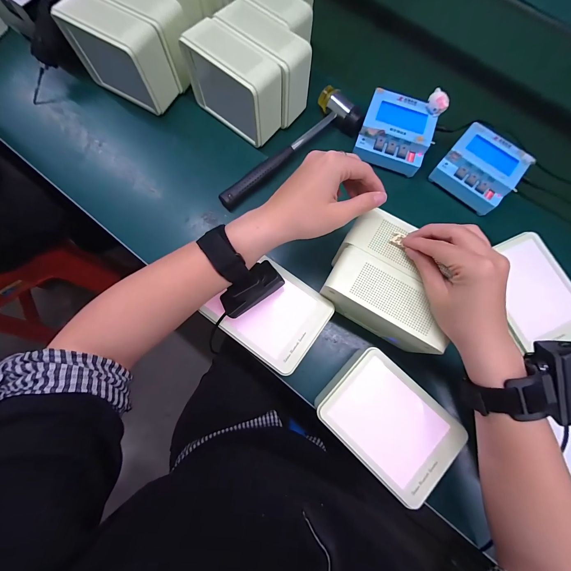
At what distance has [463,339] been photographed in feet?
0.805

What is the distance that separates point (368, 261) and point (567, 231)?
0.365 meters

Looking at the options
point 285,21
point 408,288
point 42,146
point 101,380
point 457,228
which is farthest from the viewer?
point 42,146

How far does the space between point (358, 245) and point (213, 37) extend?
1.137ft

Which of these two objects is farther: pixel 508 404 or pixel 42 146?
pixel 42 146

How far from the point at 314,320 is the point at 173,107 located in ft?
1.439

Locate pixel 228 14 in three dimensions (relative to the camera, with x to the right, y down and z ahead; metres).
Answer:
(-0.078, -0.371, 0.372)

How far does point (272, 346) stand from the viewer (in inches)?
12.53

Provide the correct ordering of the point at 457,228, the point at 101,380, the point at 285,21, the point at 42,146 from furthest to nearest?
the point at 42,146 → the point at 285,21 → the point at 457,228 → the point at 101,380

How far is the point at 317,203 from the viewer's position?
0.245 m

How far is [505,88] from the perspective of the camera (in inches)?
18.81

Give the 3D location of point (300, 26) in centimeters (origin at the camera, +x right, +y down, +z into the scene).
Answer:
(2.1, -35.5, 37.2)

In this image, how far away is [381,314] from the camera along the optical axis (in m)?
0.281

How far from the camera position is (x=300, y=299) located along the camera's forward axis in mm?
326

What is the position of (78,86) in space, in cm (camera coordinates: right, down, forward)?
(-37.0, -35.6, 48.6)

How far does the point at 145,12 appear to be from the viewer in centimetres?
36.5

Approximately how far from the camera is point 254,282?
0.274m

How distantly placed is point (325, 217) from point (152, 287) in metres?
0.182

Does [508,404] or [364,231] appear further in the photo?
[364,231]

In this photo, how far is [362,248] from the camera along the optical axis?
0.292m

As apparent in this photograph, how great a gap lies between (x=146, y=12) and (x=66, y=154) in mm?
236

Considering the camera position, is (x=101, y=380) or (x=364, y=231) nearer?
(x=101, y=380)

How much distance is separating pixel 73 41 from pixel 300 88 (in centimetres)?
34.2
